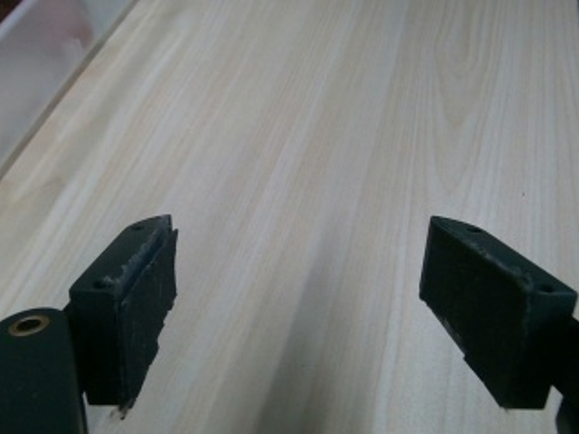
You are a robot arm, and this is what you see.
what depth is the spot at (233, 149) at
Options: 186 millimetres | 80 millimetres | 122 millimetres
186 millimetres

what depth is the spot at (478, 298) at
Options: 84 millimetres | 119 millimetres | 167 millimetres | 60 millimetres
84 millimetres

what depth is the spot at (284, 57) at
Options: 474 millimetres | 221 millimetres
221 millimetres

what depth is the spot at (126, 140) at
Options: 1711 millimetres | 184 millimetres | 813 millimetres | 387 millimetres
184 millimetres

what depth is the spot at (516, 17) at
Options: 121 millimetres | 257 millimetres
257 millimetres

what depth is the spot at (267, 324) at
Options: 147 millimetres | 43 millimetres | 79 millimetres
147 millimetres

